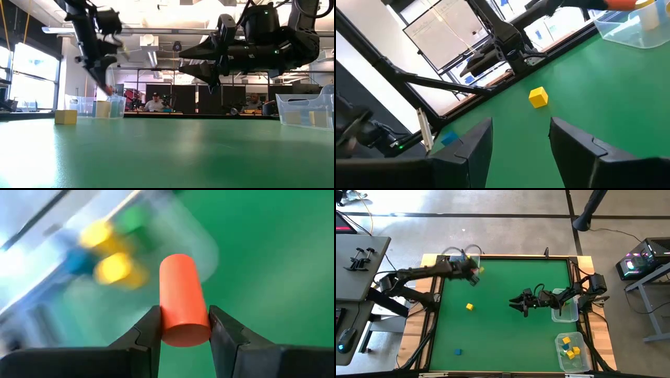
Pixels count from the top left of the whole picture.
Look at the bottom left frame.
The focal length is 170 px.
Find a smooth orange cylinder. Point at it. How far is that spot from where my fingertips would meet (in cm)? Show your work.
Where the fingertips would meet: at (183, 315), depth ~ 11.0 cm
Smooth orange cylinder: at (181, 300), depth ~ 9.5 cm
Forward = object depth - fingertip depth = 9.5 - 11.0 = -1.5 cm
Right of the fingertips ~ -0.2 cm
Down from the fingertips ~ -1.0 cm
Total distance = sqrt(forward**2 + right**2 + down**2) = sqrt((-1.5)**2 + (-0.2)**2 + (-1.0)**2) = 1.8 cm
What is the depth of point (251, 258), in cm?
21.4
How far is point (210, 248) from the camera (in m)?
0.227
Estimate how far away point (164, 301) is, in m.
0.101
